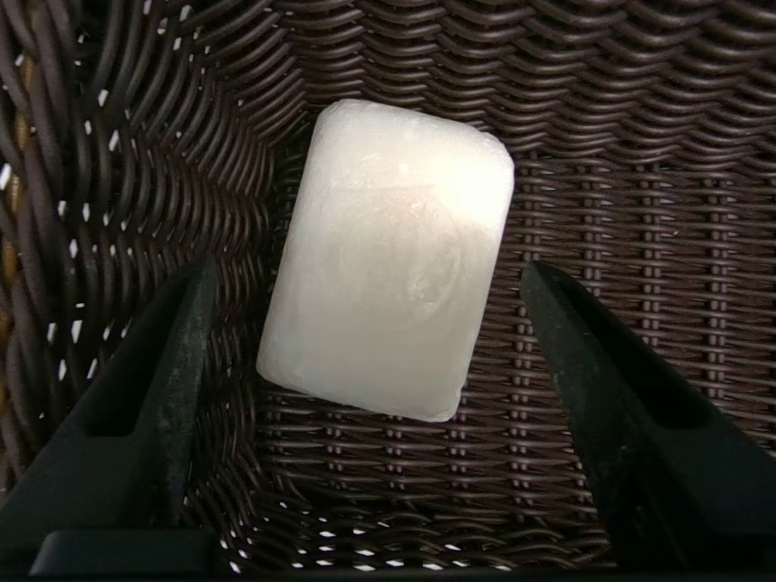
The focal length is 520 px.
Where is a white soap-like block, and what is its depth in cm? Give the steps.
Pixel: (390, 259)
Endpoints: (352, 405), (425, 114)
Apparent size = sqrt((425 - 352)^2 + (405 - 114)^2) = 300 px
Physical size: about 8.7 cm
Depth = focal length * physical size / apparent size = 520 * 8.7 / 300 = 15.1 cm
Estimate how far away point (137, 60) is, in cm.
11.2
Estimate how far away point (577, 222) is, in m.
0.18
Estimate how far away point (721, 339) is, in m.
0.18
